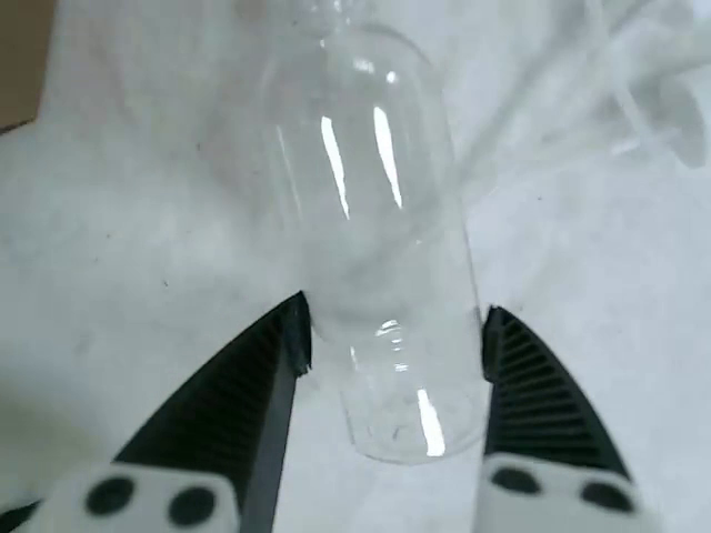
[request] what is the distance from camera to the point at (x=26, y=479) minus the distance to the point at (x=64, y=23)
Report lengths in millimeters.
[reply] About 61mm
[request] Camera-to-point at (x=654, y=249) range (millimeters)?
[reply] About 154mm
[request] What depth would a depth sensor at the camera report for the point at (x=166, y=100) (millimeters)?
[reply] About 137mm
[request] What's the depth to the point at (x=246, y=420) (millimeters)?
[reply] About 94mm
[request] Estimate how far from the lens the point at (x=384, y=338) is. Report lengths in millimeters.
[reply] About 158mm
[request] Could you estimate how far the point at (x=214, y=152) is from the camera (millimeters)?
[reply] About 142mm
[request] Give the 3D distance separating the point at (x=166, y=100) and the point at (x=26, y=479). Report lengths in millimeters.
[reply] About 153mm
